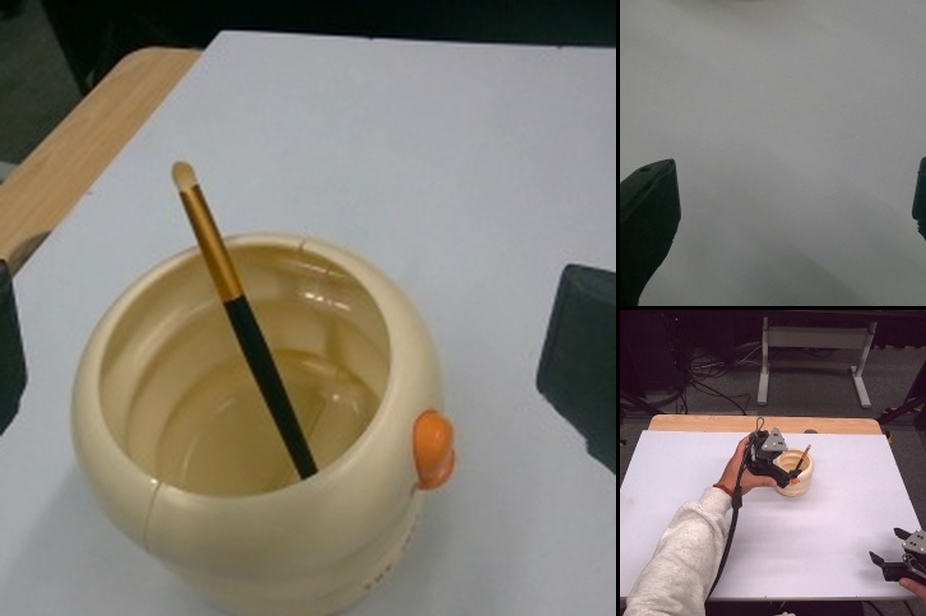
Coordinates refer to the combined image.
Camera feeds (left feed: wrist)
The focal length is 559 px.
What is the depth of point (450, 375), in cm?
24.1
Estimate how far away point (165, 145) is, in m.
0.381
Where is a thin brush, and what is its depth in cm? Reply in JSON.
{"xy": [242, 317], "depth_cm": 16.9}
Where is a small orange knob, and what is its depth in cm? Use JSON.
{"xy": [432, 450], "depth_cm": 13.1}
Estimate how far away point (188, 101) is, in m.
0.408
